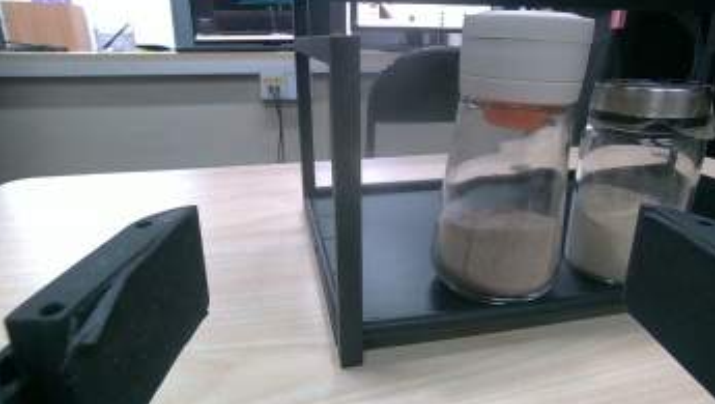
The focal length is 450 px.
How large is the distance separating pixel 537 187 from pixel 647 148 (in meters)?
0.076

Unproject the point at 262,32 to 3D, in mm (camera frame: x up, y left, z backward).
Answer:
(661, 369, -1751)

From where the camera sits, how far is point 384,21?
5.761 feet

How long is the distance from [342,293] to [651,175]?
0.612 ft

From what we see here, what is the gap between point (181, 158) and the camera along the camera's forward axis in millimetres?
1499

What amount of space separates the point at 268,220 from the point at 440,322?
0.214 m

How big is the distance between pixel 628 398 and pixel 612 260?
9.3cm

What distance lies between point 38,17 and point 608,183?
13.347 ft

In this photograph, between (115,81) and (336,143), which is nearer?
(336,143)

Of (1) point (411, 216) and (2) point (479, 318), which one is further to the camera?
(1) point (411, 216)

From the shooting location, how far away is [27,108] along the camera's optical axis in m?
1.368

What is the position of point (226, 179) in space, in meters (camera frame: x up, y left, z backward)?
(0.026, 0.148, -0.518)

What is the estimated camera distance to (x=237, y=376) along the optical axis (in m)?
0.212

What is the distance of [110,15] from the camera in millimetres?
3292

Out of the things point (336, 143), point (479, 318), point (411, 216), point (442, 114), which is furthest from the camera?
point (442, 114)

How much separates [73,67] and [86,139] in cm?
22.0

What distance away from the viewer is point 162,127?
1.454 meters

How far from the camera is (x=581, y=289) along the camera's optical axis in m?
0.260

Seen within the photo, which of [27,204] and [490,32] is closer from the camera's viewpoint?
[490,32]

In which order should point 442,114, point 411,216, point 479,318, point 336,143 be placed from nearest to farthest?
point 336,143 → point 479,318 → point 411,216 → point 442,114

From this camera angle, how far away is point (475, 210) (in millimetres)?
235

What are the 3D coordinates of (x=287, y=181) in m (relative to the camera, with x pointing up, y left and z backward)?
(0.024, 0.080, -0.517)

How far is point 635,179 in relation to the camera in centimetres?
25.1
